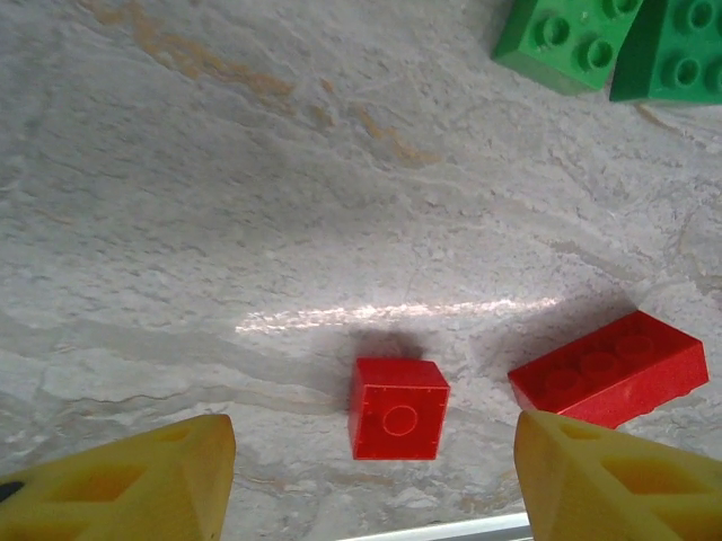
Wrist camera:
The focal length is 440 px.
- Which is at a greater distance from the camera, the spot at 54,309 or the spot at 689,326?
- the spot at 689,326
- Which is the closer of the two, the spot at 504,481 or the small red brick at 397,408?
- the small red brick at 397,408
